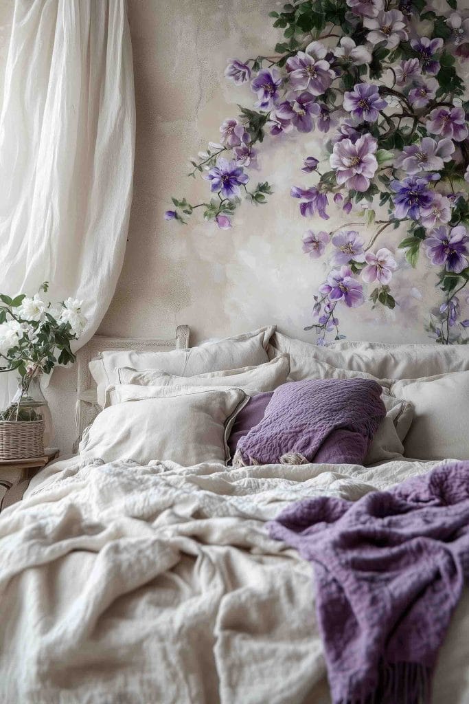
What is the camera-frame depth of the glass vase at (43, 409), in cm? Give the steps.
Edge pixels: (33, 380), (49, 447)
True span across the view ~ 28.9 cm
Apparent span = sqrt((49 - 33)**2 + (447 - 380)**2) = 69 px
Focal length ~ 650 px
Distance from the camera = focal length * true span / apparent span = 650 * 28.9 / 69 = 272.2 cm
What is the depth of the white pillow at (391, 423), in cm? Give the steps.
Edge pixels: (387, 391), (368, 465)
True span across the view ~ 27.3 cm
Apparent span = sqrt((387 - 368)**2 + (465 - 391)**2) = 76 px
Distance from the camera = focal length * true span / apparent span = 650 * 27.3 / 76 = 233.5 cm
